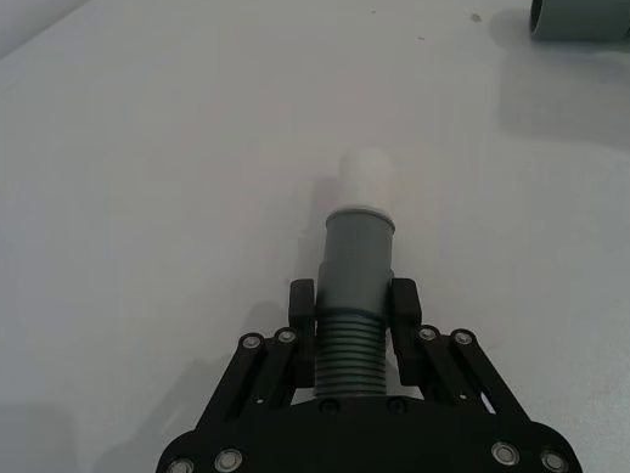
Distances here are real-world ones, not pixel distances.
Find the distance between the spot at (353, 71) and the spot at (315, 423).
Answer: 18.7 centimeters
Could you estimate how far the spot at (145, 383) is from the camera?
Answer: 17.7 centimeters
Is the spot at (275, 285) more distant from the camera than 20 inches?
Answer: no
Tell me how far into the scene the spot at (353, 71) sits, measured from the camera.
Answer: 23.9 centimeters
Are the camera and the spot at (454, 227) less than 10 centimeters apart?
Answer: no
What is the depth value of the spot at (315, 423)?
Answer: 9.8 centimeters
